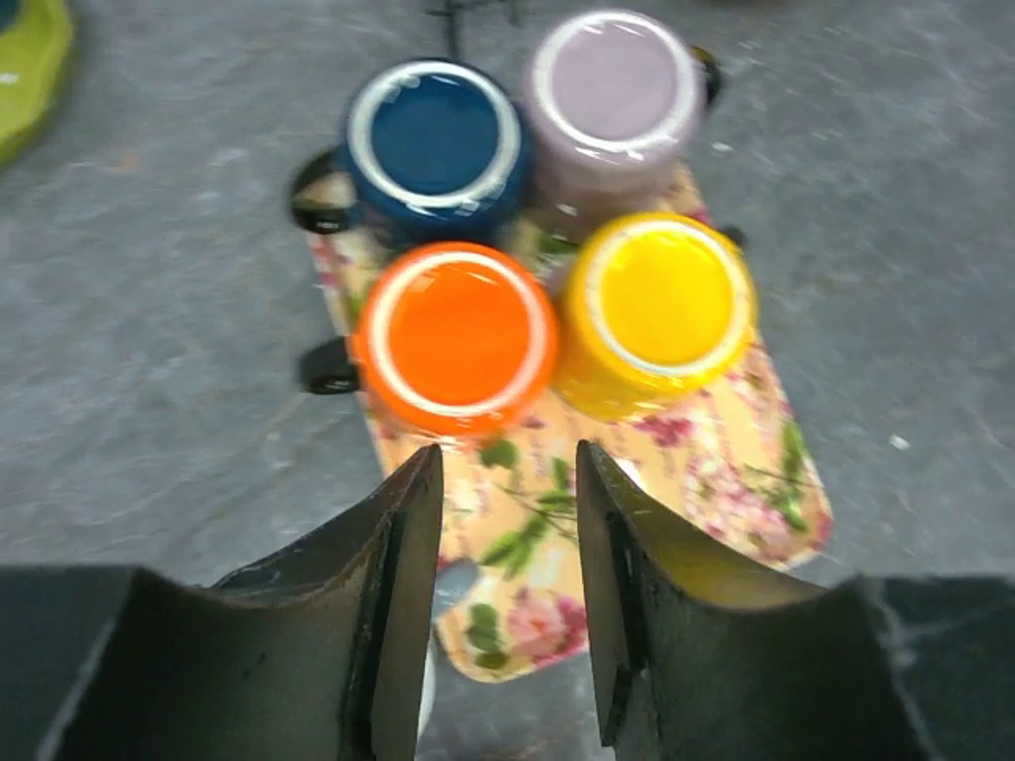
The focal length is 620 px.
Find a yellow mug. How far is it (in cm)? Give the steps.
Position in the image: (657, 302)
Opposite edges: (561, 311), (754, 323)
Size in the image = √((754 − 561)² + (323 − 311)²) = 193 px
Real size ≈ 8.3 cm
Depth = focal length × real size ÷ size in the image = 620 × 8.3 ÷ 193 = 26.7 cm
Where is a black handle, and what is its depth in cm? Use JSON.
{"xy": [714, 75], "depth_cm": 32.6}
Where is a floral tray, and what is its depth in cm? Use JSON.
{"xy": [723, 458], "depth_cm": 34.1}
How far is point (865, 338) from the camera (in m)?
0.363
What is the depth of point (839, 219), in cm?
37.6
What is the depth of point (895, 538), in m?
0.343
